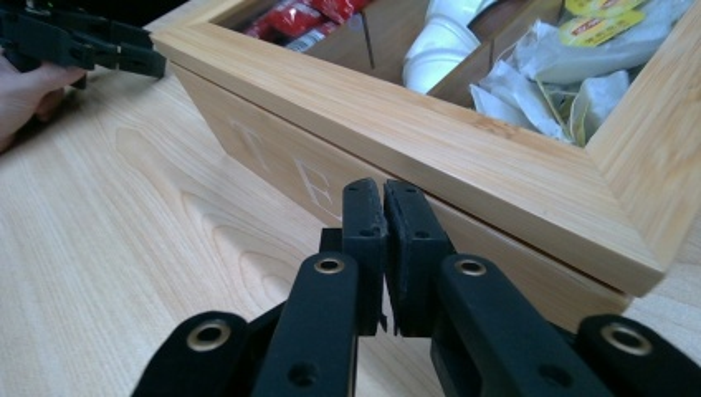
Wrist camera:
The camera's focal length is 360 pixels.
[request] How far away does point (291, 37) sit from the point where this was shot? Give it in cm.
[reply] Roughly 18.3 cm from the viewpoint.
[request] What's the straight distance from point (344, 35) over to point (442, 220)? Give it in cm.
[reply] Straight line: 12.9 cm.
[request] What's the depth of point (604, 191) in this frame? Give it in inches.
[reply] Its depth is about 3.0 in.
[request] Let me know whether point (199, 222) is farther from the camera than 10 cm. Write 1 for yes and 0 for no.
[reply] 1
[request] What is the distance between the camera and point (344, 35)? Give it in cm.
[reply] The depth is 18.2 cm.
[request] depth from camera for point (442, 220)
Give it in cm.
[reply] That's 9.2 cm.
